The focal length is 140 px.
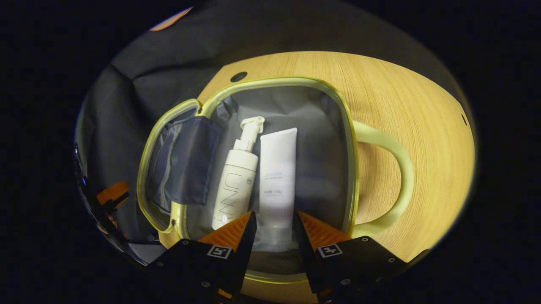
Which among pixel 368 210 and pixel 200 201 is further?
pixel 200 201

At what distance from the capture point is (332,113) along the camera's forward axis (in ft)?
0.523

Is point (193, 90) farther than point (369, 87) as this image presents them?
Yes

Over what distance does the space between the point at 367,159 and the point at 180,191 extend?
264mm

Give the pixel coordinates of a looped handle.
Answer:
(395, 169)

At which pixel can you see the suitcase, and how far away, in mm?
[270,86], 174 mm

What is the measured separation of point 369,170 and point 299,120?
0.439ft

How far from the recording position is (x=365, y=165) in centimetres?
15.5

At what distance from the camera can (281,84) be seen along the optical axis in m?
0.168

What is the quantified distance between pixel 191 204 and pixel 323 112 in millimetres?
242

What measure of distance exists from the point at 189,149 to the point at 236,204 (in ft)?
0.351

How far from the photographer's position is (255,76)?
0.304 metres

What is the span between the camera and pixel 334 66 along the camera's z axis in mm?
231

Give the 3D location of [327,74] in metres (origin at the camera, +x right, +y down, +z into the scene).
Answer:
(0.126, -0.207, 0.231)

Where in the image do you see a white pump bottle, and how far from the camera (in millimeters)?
[236,181], 158 millimeters

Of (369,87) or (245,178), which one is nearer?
(245,178)

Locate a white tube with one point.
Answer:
(277, 175)

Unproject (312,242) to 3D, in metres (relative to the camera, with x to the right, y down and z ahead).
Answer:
(0.030, 0.072, 0.077)

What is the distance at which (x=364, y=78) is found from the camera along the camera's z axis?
7.82 inches

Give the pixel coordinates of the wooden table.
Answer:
(414,105)

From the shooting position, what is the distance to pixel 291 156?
170 mm

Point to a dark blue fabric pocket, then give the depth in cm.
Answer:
(186, 162), 15.9 cm

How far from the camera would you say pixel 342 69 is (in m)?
0.222
